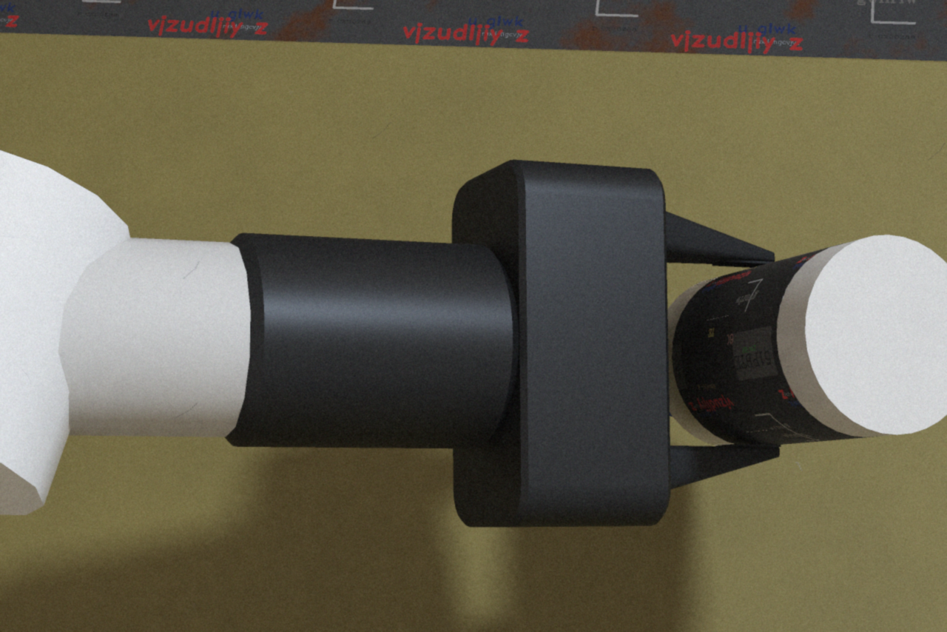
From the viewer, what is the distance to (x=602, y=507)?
50.7 centimetres

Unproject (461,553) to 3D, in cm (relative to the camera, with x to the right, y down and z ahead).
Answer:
(-0.4, 8.4, 65.1)

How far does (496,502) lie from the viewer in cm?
51.5

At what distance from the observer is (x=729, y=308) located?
535mm

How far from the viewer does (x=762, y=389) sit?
518mm

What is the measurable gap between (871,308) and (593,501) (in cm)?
9.2

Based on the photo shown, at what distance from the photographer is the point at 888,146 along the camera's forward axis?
70.1cm

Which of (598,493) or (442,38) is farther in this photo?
(442,38)

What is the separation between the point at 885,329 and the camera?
19.67 inches

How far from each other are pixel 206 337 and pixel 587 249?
0.110 metres

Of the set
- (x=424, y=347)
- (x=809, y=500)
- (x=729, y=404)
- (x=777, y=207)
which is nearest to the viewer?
(x=424, y=347)

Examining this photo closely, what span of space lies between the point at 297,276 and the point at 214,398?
0.126ft

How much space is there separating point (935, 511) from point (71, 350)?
0.319 metres

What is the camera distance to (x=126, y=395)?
1.543 feet

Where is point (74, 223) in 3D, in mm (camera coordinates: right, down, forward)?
(-101, -23, 466)

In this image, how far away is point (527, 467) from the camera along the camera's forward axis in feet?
1.636
